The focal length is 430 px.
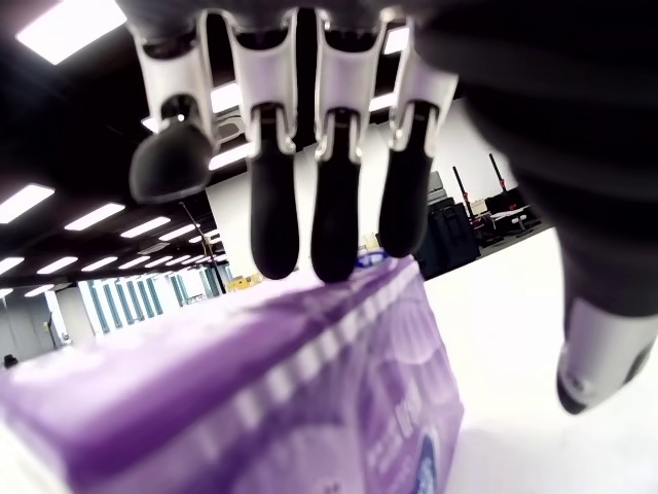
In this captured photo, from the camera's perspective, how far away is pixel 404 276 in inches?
3.95

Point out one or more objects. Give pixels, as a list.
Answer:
- purple tissue pack (258, 402)

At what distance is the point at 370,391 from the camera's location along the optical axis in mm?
61

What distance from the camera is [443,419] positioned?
93 millimetres

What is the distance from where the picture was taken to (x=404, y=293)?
93 millimetres

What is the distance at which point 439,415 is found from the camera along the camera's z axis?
0.293ft

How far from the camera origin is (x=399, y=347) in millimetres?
79

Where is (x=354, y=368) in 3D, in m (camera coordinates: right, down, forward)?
(0.004, 0.017, 0.059)

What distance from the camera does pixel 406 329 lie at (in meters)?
0.086

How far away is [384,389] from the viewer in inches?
2.58
